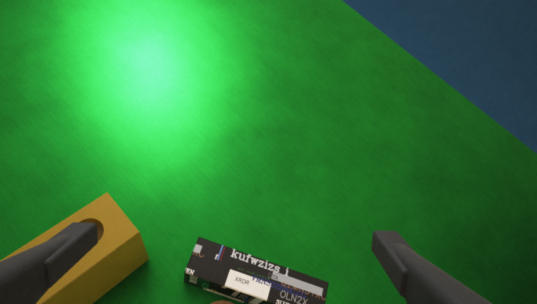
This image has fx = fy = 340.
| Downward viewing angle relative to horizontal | 58 deg |
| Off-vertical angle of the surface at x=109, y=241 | 90 deg |
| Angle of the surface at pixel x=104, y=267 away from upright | 0 deg |
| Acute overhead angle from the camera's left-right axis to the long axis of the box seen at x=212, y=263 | 16 deg |
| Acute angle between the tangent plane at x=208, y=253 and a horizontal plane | 0 deg |
